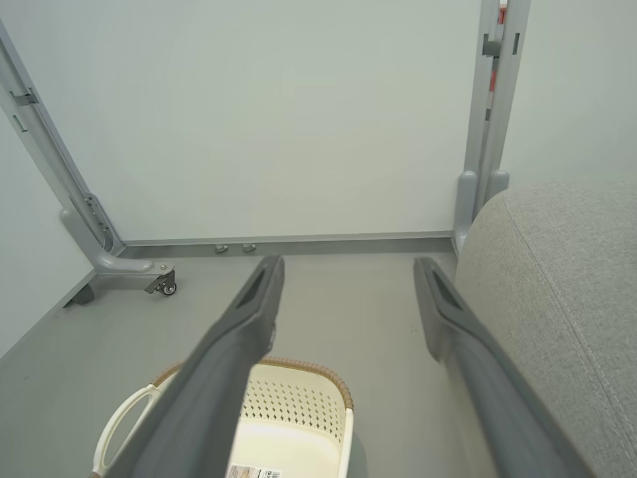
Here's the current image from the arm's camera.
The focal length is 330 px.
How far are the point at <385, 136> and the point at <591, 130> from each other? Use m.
0.399
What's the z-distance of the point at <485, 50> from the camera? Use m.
0.555
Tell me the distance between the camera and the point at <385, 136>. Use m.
0.667
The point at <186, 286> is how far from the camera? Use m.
0.861
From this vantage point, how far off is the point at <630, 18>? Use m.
0.480
